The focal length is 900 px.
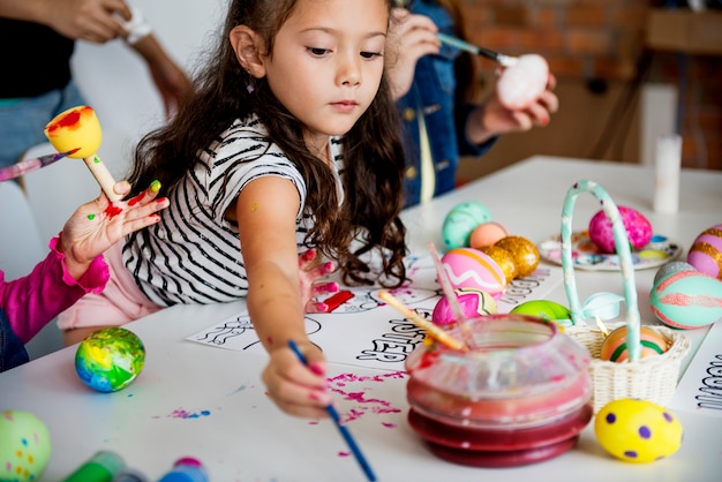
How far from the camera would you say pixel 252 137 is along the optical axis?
1166 millimetres

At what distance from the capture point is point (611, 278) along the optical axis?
1.31 meters

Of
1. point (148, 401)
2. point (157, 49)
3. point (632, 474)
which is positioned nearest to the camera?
point (632, 474)

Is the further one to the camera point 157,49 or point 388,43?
point 157,49

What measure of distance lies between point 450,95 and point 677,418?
1359 mm

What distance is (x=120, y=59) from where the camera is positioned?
9.43 ft

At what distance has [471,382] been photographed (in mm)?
757

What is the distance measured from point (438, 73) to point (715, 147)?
5.70ft

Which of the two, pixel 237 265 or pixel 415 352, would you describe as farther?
pixel 237 265

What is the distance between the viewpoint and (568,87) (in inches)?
144

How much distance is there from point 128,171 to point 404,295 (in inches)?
23.4

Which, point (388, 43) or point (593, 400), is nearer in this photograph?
point (593, 400)

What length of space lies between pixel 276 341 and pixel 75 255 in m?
0.45

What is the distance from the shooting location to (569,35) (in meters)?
3.60

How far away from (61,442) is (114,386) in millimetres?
108

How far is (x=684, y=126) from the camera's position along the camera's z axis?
3.43 meters

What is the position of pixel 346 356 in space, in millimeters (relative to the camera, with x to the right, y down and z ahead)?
(-17, 136, 1061)

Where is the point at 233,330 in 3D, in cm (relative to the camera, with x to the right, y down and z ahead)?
(-17, 12, 117)

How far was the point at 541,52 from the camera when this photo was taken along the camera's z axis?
3.69 m

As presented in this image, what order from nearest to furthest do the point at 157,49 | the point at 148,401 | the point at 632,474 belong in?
the point at 632,474 → the point at 148,401 → the point at 157,49

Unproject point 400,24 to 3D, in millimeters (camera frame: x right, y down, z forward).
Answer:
(71, -387, 1617)

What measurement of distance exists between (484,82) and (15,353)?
2.95 meters

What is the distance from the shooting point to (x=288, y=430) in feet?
2.87
